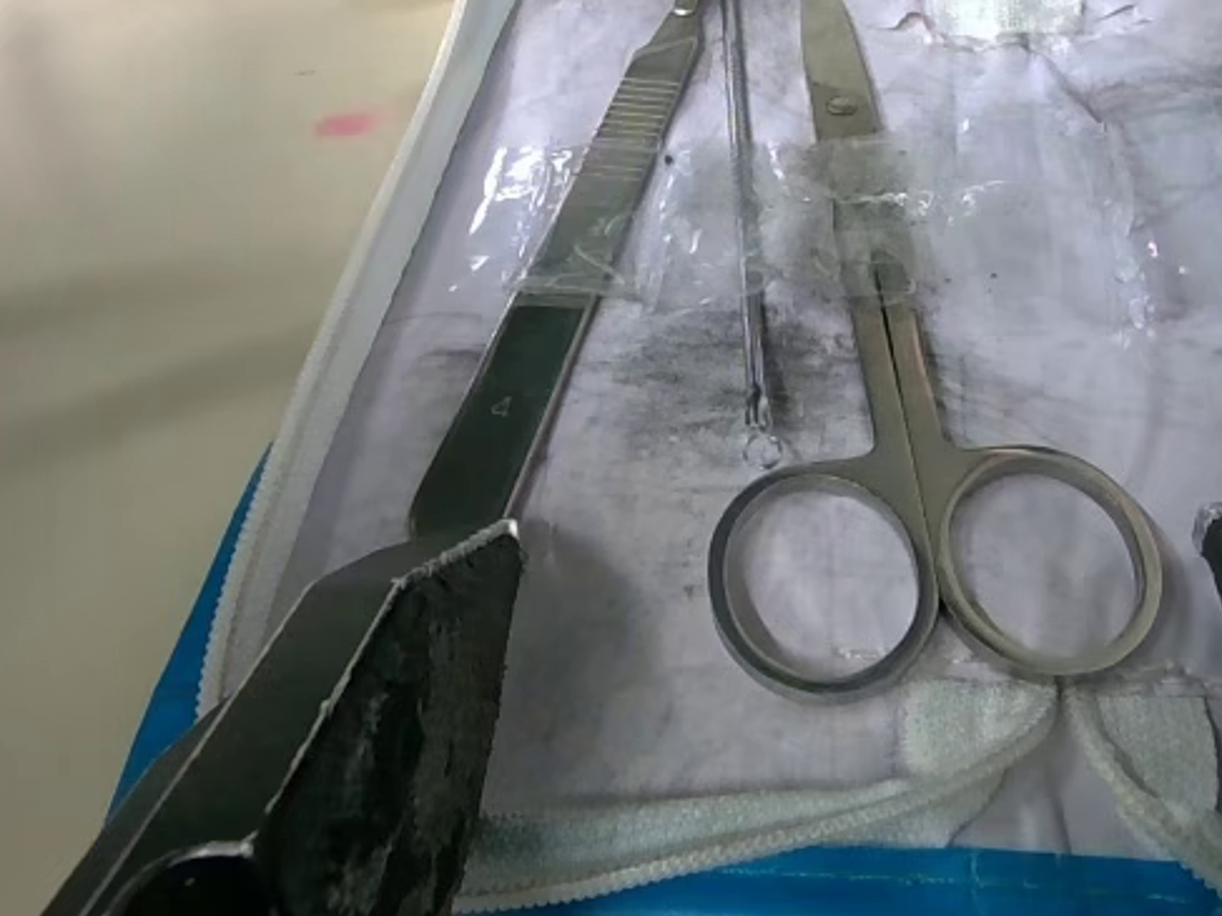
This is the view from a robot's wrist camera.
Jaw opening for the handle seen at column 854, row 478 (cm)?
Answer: Just about 2.2 cm.
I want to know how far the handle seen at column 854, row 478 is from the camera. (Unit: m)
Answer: Maybe 0.103 m.
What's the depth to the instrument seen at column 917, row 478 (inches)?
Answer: About 4.1 in from the camera.
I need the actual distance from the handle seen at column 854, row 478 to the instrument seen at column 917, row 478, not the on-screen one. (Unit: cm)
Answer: roughly 0.7 cm
